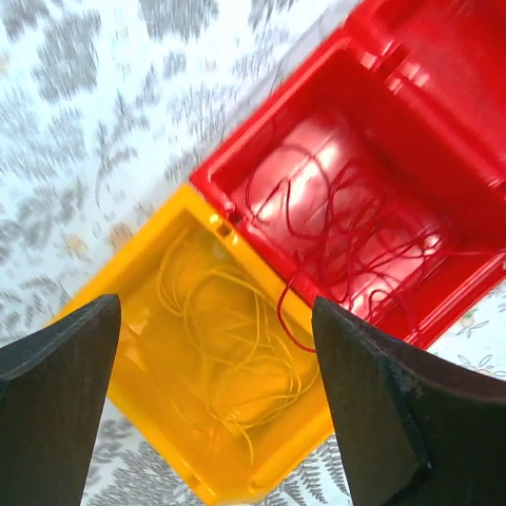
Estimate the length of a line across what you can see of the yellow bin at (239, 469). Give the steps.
Actual size: about 17.4 cm
Opposite edges: (115, 257), (304, 458)
Size in the image = sqrt((304 - 115)^2 + (458 - 257)^2) = 276 px
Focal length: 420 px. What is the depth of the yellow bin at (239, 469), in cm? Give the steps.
Depth = focal length * actual size / size in the image = 420 * 17.4 / 276 = 26.5 cm
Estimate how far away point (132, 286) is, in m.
0.291
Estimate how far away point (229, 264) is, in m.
0.302
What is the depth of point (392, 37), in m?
0.214
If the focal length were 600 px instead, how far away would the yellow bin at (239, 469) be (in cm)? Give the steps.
Depth = focal length * actual size / size in the image = 600 * 17.4 / 276 = 37.8 cm
